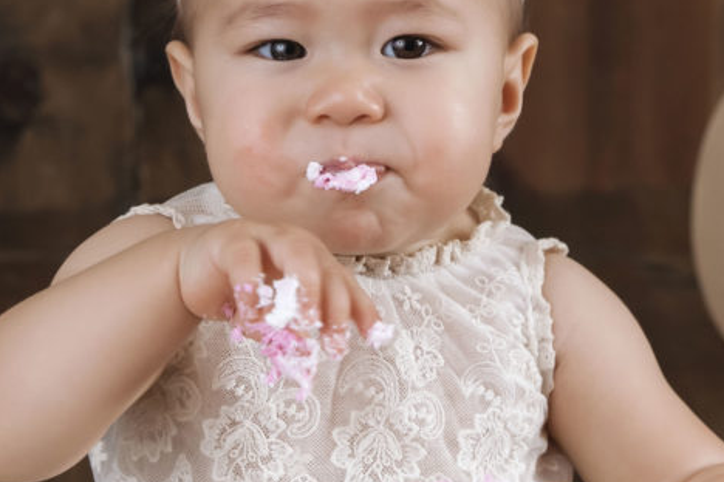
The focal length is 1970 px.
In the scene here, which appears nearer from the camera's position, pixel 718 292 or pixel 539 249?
pixel 539 249

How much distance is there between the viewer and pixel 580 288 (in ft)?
4.31

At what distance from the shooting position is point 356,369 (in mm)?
1243

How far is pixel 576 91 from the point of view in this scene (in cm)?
290

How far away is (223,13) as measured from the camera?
1.18 meters

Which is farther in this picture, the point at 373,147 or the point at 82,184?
the point at 82,184

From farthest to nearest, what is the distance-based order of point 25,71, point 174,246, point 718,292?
1. point 25,71
2. point 718,292
3. point 174,246

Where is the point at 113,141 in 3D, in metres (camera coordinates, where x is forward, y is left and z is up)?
(2.82, 0.35, 0.14)

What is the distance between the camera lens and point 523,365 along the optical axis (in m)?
1.28

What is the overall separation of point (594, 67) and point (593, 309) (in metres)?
1.63

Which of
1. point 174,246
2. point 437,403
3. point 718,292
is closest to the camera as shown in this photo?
point 174,246

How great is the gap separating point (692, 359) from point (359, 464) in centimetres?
119

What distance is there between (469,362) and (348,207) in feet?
0.58

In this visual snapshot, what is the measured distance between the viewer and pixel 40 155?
2.82 metres

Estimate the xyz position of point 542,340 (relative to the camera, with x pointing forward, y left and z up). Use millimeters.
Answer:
(1288, -118, -65)

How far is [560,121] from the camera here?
115 inches

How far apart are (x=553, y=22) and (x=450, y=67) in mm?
1721

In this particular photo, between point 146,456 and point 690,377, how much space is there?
3.78 ft

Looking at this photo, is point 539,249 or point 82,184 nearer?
point 539,249

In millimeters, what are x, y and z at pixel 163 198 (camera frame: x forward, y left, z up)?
(2867, 289, 62)

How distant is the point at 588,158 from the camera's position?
2.93 meters

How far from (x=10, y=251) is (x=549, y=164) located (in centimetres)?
80

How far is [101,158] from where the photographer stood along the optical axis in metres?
2.83
